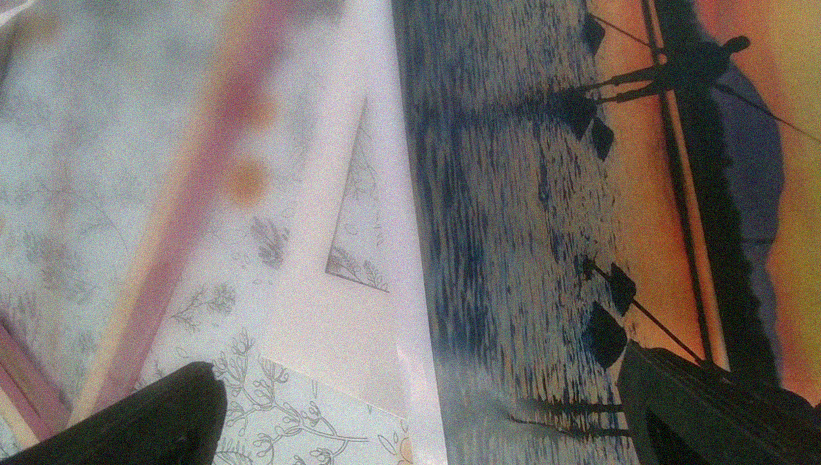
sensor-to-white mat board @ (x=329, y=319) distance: 19.7 cm
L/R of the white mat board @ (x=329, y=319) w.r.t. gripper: left
